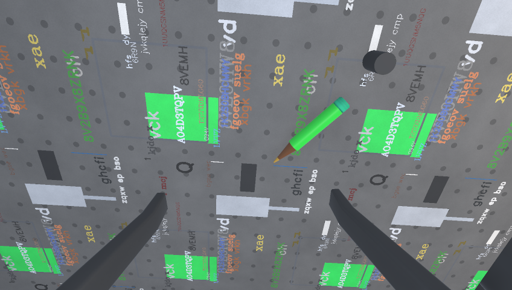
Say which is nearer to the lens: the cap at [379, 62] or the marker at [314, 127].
the cap

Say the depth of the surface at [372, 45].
20.7 cm

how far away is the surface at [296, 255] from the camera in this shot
31.3 cm

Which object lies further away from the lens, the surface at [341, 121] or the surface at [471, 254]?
the surface at [471, 254]

